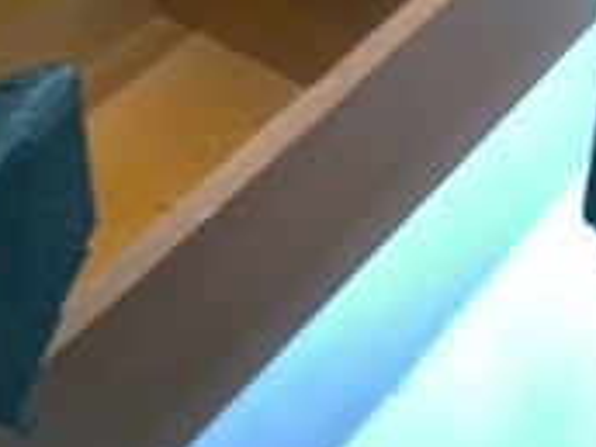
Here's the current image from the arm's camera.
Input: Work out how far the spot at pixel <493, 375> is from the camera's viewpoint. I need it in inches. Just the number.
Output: 6.0
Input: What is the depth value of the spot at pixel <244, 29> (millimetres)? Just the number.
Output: 213
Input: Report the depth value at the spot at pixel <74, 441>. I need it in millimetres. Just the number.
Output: 132
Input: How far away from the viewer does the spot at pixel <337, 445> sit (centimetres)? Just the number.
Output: 15.1
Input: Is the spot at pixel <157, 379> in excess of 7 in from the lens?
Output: No
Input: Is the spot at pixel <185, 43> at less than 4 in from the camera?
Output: No
